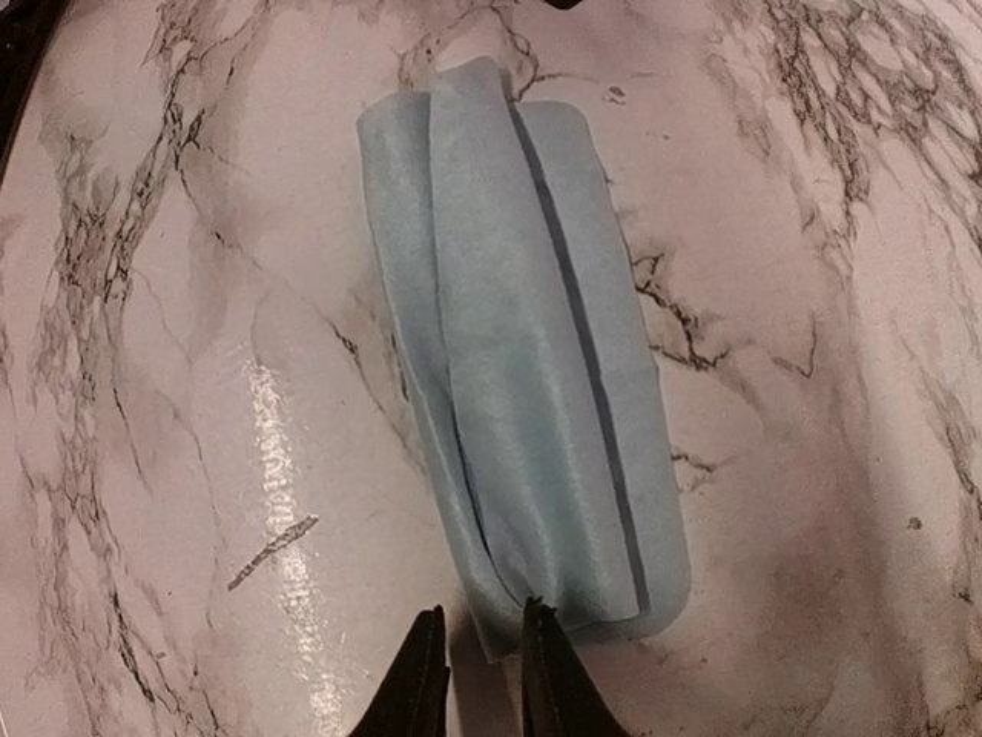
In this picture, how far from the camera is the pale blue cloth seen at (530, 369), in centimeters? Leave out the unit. 10.7
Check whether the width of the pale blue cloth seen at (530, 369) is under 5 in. yes
